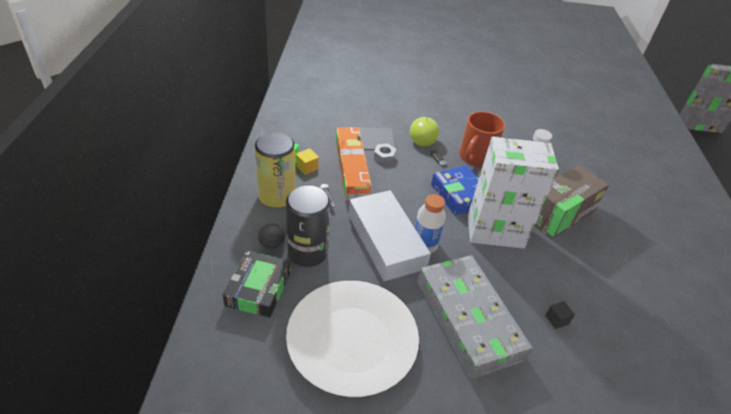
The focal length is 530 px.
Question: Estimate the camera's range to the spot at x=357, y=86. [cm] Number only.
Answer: 125.2

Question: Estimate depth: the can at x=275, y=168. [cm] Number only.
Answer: 87.5

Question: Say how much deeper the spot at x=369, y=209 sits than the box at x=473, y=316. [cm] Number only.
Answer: 13.6

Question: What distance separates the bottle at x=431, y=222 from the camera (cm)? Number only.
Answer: 84.5

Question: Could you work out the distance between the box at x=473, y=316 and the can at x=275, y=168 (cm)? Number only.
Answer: 39.2

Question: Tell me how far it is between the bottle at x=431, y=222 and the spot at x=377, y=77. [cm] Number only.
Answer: 56.4

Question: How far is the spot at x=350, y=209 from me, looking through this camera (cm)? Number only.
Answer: 92.5

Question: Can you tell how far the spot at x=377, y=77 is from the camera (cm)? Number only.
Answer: 129.0

